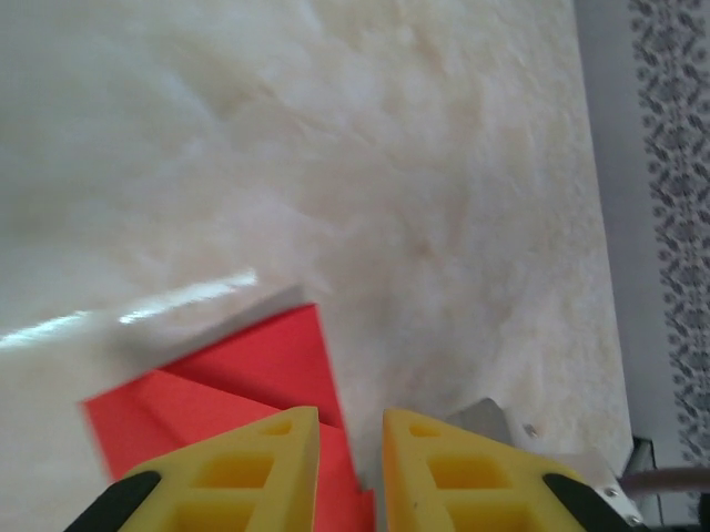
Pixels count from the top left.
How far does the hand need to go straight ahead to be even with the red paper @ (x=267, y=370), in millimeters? About 74 mm.
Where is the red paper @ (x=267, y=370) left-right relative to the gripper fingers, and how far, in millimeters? Should be 34 mm to the left.
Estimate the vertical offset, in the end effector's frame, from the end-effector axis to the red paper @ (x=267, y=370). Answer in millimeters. Shift 44 mm down.
